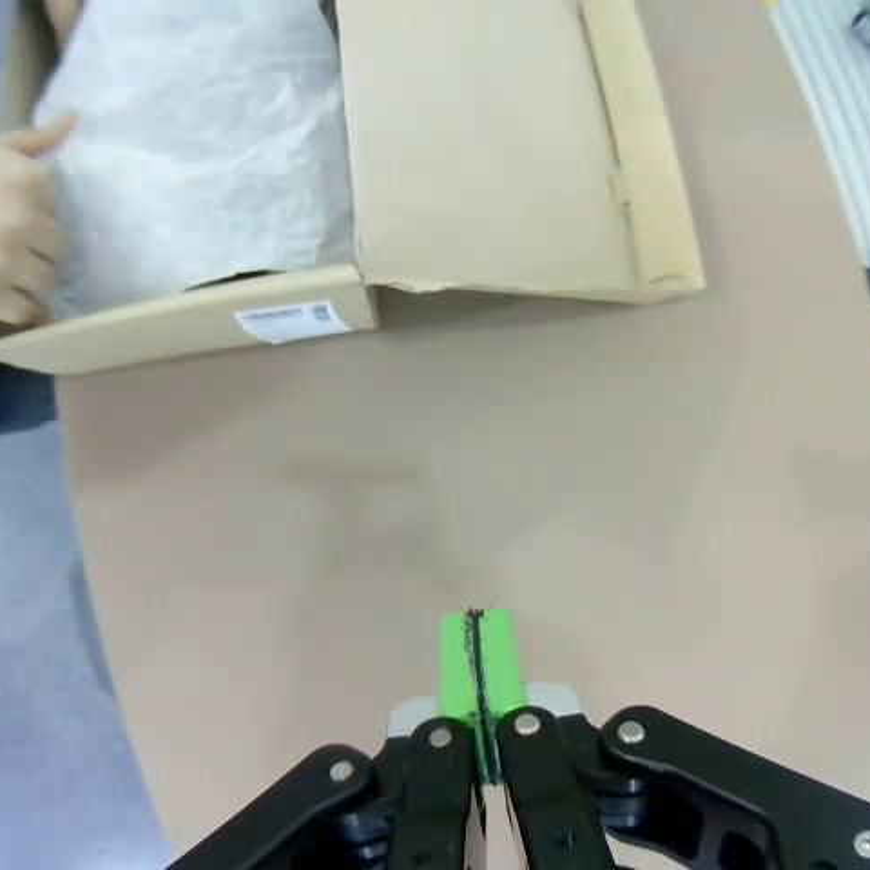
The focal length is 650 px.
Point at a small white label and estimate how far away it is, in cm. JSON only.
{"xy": [299, 321], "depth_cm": 34.1}
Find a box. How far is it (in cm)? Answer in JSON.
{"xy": [517, 171], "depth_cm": 35.1}
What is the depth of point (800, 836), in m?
0.067
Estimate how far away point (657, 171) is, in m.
0.387
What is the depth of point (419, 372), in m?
0.407
